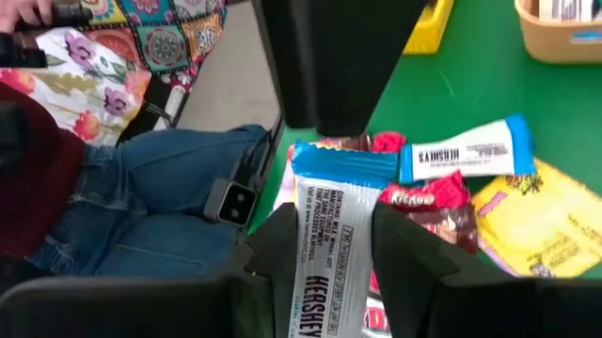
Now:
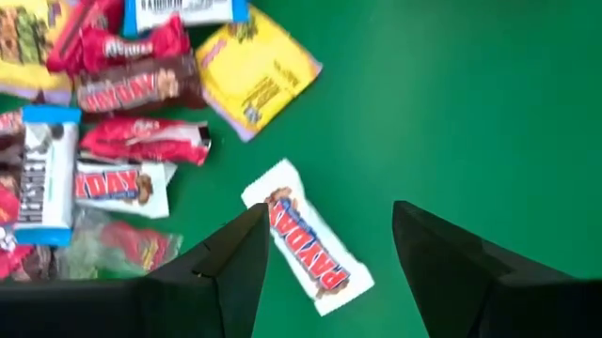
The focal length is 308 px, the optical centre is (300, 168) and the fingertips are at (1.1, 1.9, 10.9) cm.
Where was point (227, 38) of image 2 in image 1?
[507, 190]
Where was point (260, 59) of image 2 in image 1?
[549, 213]
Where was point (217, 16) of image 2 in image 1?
[497, 169]
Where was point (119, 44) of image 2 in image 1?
[404, 195]
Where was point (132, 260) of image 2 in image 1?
out of view
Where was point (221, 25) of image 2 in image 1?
[497, 176]
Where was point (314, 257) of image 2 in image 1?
out of view
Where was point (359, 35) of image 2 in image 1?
out of view
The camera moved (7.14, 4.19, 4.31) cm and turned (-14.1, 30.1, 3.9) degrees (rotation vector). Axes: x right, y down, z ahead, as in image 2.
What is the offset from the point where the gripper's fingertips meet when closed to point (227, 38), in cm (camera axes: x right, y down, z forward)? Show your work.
Match in image 1: (507, 190)
Lens distortion: small
Without the rotation = (507, 190) rotated by (14.1, -30.1, -3.9) degrees = (320, 108)
Parallax in x = 320 − 227 = 93 px
Pixels from centre = 320 − 300 = 20 px
Depth = (focal length × move right − pixels from centre × move ahead) / parallax = (308 × 7.14 − 20 × 4.31) / 93 = (2199.12 − 86.2) / 93 = 2112.92 / 93 = 22.7 cm
Right of the camera = (x − centre x) × depth / focal length = (227 − 300) × 22.7 / 308 = -5.4 cm
Down from the camera = (y − centre y) × depth / focal length = (38 − 168) × 22.7 / 308 = -9.6 cm
Offset = (right, down, depth) − fingertips = (-5.4, -9.6, 22.7) − (1.1, 1.9, 10.9) = (-6.5, -11.5, 11.8) cm
Between the fingers? no
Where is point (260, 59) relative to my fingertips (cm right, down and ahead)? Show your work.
Match in image 1: (549, 213)
Lens distortion: small
Without the rotation = (549, 213) rotated by (14.1, -30.1, -3.9) degrees = (347, 125)
Parallax in x = 347 − 260 = 87 px
Pixels from centre = 347 − 300 = 47 px
Depth = (focal length × move right − pixels from centre × move ahead) / parallax = (308 × 7.14 − 47 × 4.31) / 87 = (2199.12 − 202.57) / 87 = 1996.55 / 87 = 22.9 cm
Right of the camera = (x − centre x) × depth / focal length = (260 − 300) × 22.9 / 308 = -3.0 cm
Down from the camera = (y − centre y) × depth / focal length = (59 − 168) × 22.9 / 308 = -8.1 cm
Offset = (right, down, depth) − fingertips = (-3.0, -8.1, 22.9) − (1.1, 1.9, 10.9) = (-4.1, -10.0, 12.0) cm
Between the fingers? no
